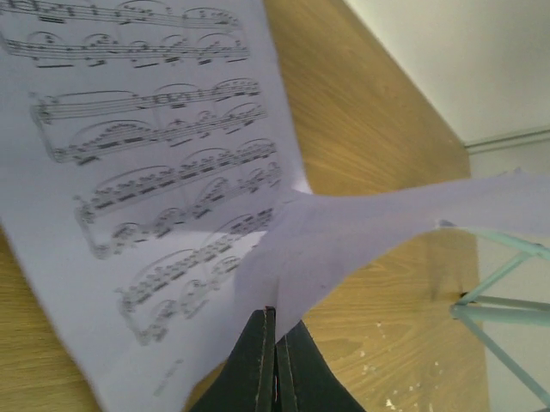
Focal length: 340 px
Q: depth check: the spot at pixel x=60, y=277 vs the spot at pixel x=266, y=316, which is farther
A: the spot at pixel x=60, y=277
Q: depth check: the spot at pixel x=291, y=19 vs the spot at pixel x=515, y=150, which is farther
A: the spot at pixel x=515, y=150
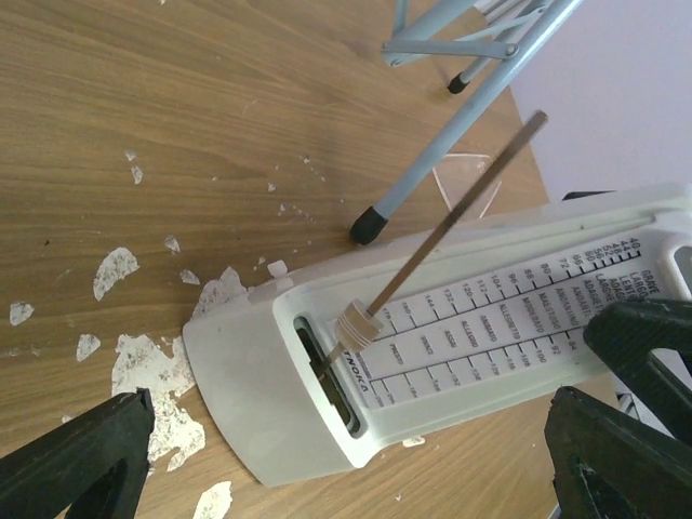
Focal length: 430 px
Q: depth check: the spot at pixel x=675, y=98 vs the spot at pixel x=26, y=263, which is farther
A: the spot at pixel x=675, y=98
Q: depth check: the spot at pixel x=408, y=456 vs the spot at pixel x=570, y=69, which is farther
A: the spot at pixel x=570, y=69
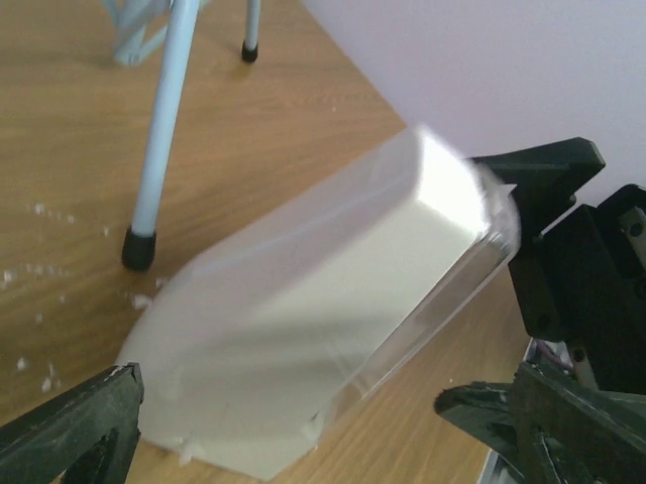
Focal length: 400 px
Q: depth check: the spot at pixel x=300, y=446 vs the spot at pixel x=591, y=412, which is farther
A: the spot at pixel x=300, y=446
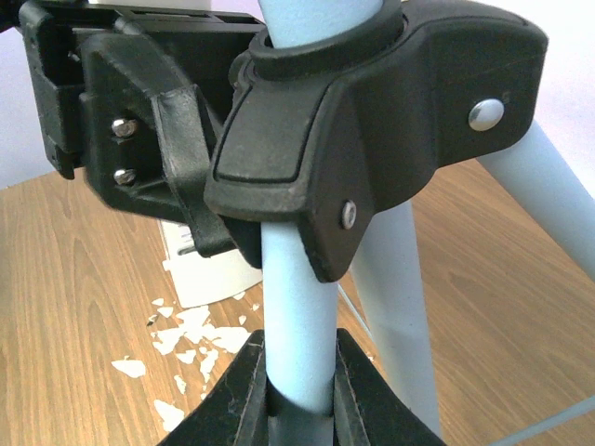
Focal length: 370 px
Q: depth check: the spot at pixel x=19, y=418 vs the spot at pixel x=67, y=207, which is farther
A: the spot at pixel x=67, y=207
